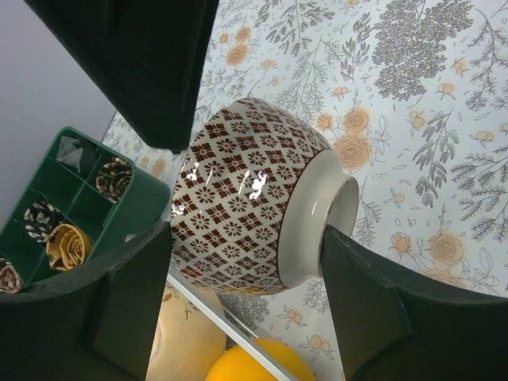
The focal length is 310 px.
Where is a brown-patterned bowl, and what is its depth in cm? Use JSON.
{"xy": [250, 209], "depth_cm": 13.0}
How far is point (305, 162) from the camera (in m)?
0.136
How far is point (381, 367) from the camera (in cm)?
8.0
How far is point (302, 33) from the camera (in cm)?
45.5
